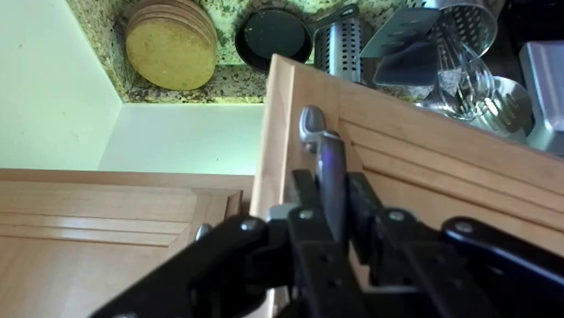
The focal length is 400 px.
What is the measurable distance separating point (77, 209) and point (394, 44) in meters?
0.44

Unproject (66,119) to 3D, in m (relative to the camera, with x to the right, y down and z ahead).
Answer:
(-0.382, -0.071, 0.694)

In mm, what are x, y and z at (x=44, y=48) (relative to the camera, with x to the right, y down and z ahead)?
(-385, -179, 634)

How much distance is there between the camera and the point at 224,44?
0.87 metres

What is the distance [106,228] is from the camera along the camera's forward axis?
34.5cm

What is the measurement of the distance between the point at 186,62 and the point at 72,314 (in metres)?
0.59

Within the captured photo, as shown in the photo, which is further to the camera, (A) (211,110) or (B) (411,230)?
(A) (211,110)

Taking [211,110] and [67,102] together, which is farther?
[211,110]

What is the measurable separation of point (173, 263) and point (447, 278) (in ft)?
0.21

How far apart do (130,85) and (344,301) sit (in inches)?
34.87

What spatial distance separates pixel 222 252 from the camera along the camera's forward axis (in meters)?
0.11

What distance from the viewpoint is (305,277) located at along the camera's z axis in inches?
3.58

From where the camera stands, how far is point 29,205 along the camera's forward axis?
0.36 meters

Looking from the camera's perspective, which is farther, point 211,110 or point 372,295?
point 211,110

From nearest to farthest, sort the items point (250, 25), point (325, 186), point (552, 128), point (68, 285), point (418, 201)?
point (325, 186) → point (418, 201) → point (68, 285) → point (552, 128) → point (250, 25)

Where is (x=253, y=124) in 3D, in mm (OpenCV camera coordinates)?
(-59, -72, 833)

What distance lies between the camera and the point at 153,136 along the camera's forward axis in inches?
32.94

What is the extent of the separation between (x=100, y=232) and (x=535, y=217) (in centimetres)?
32.2

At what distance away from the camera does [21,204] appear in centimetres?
36.3

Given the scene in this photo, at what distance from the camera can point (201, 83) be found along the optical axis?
84.9 centimetres

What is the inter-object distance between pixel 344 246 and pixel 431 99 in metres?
0.56

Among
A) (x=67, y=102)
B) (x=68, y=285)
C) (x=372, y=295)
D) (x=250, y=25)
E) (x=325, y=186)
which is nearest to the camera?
(x=372, y=295)

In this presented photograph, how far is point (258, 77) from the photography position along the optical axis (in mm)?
880
